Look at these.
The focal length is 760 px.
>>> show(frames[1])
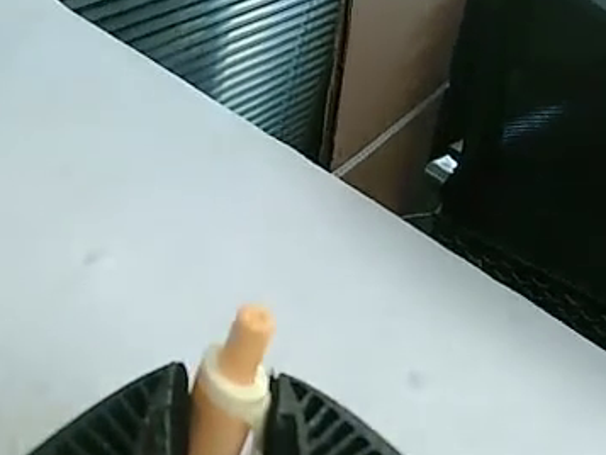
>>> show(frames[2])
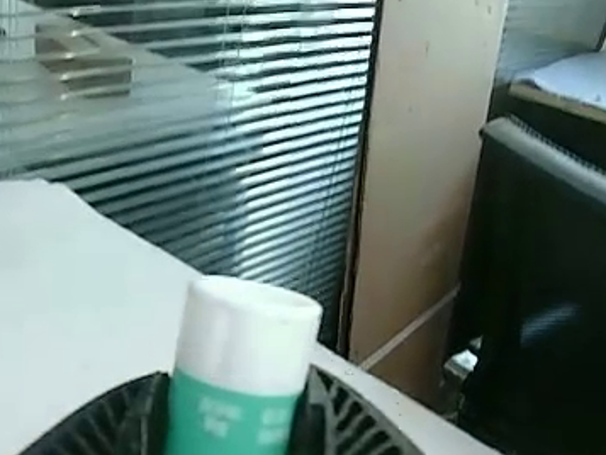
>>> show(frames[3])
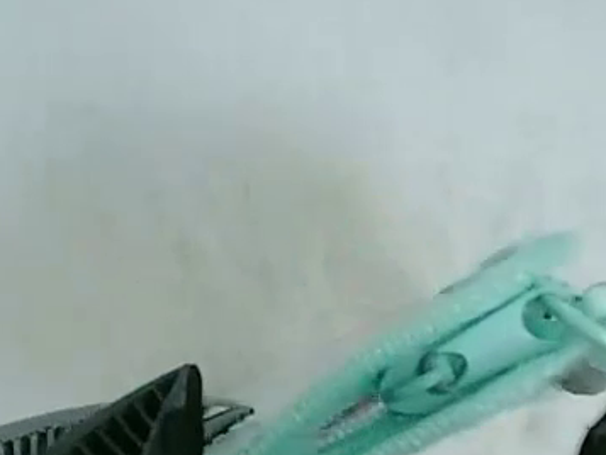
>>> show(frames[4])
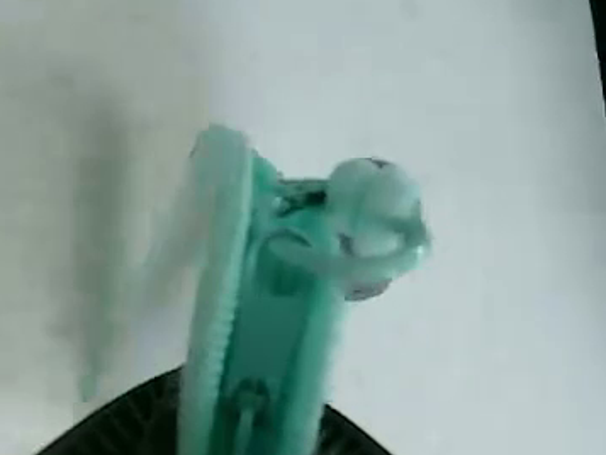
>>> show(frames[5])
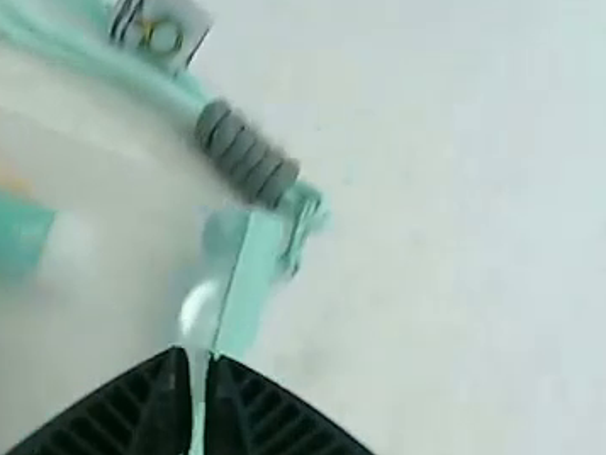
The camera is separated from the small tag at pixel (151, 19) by 25.5 cm.
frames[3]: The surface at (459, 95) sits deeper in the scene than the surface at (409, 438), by 22.1 cm.
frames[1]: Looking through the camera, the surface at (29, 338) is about 45.2 cm away.
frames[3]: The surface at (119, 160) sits 36.6 cm from the camera.
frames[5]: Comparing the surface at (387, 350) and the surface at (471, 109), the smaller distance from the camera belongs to the surface at (387, 350).
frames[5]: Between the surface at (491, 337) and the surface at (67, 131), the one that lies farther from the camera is the surface at (491, 337).
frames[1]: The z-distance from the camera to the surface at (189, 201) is 56.7 cm.
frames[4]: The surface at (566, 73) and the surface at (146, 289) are 28.7 cm apart.
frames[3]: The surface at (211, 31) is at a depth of 37.8 cm.
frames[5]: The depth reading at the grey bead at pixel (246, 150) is 24.5 cm.
